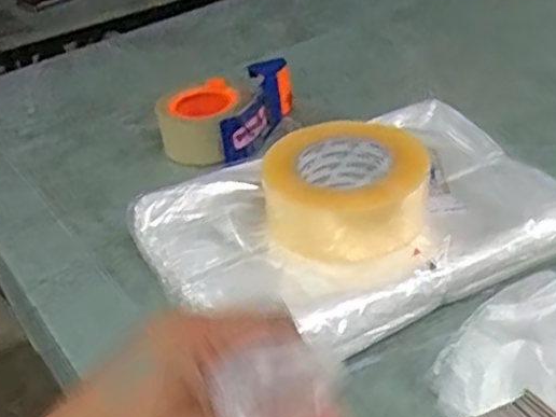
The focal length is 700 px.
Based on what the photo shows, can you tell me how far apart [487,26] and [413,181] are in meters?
0.541

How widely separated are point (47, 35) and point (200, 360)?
1.661 metres

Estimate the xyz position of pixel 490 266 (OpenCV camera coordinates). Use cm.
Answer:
(16.3, 4.4, 54.4)

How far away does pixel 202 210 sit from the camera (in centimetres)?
60.8

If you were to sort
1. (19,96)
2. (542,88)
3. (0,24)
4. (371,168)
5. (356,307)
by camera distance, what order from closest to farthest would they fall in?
(356,307) → (371,168) → (542,88) → (19,96) → (0,24)

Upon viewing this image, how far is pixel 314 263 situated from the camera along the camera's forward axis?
554 millimetres

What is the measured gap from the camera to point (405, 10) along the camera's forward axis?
1056mm

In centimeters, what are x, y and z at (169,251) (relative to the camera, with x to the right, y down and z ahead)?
(-9.0, 3.6, 58.5)

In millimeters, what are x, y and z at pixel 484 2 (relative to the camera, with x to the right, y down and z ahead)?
(312, -312, 1072)

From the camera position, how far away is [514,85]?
844 mm

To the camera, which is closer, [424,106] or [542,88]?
[424,106]

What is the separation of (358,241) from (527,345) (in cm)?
16.1

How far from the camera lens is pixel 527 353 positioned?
1.415 ft

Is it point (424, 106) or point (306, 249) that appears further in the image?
point (424, 106)

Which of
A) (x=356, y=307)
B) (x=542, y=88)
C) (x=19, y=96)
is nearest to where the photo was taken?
(x=356, y=307)

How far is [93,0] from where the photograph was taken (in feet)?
5.987

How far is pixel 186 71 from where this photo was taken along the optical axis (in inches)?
42.03

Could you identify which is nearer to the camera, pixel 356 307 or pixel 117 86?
pixel 356 307

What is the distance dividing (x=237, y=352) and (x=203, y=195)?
1.295 feet

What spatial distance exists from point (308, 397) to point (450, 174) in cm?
44.1

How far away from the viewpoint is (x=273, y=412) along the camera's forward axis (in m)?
0.231

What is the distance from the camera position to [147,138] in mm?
807

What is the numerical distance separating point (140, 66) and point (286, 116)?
0.337 meters
